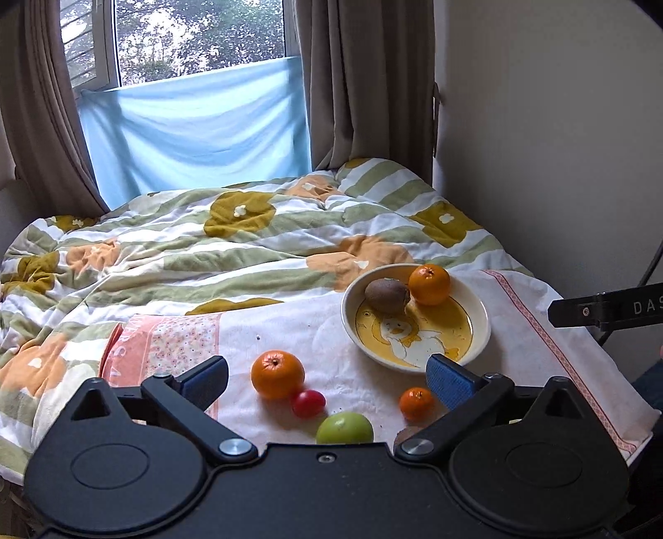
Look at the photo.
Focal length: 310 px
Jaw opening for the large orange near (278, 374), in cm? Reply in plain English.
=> The large orange near (278, 374): about 6 cm.
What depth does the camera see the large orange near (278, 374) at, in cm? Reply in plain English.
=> Somewhere near 30 cm.
